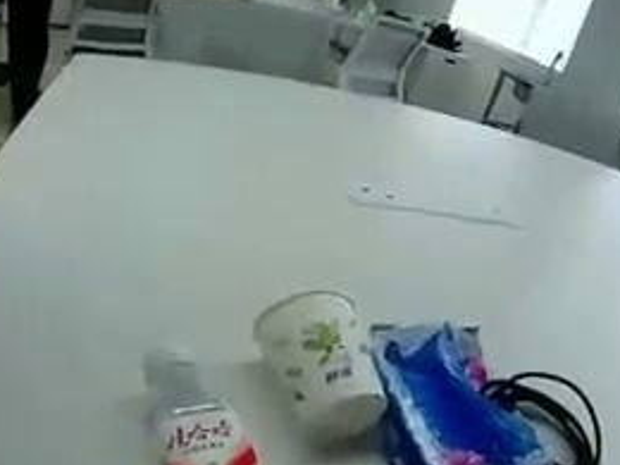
[request] How wide does the hand have to open to take the white paper cup? Measure in centimeters. Use a full sentence.
[reply] The breadth of the white paper cup is about 5.8 cm.
